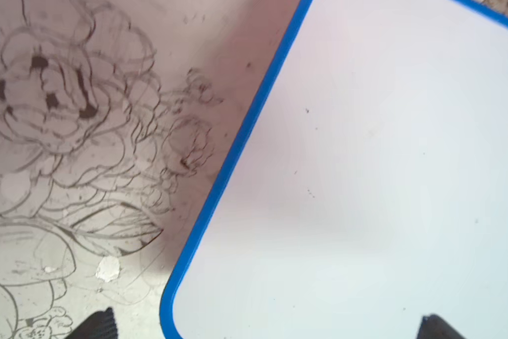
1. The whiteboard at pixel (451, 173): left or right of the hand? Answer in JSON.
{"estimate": "right"}
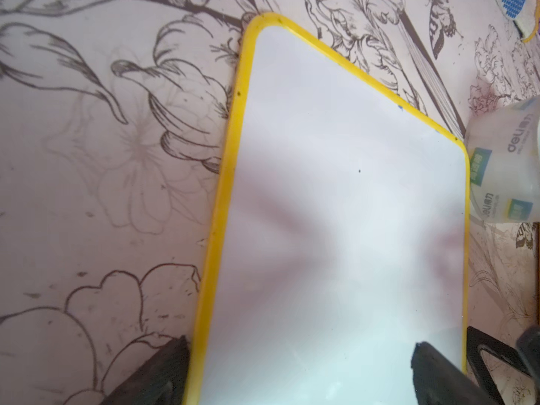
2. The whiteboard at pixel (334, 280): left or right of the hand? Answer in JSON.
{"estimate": "right"}
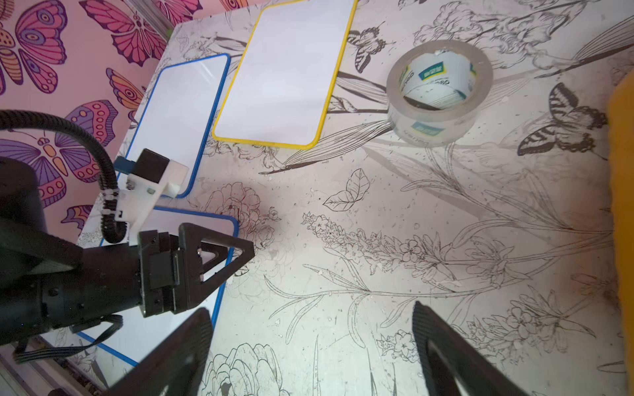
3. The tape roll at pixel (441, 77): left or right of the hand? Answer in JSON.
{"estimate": "right"}
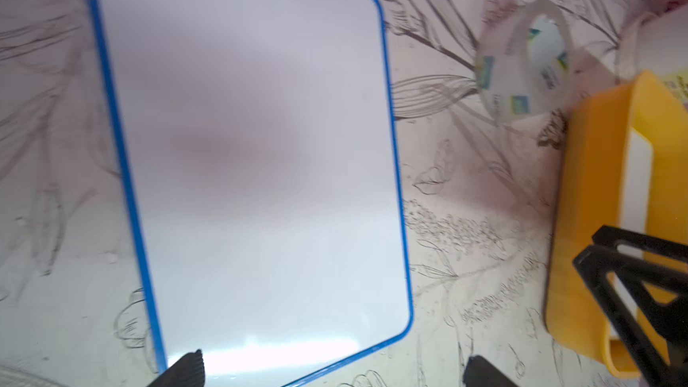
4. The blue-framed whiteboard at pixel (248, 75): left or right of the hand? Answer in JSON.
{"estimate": "left"}
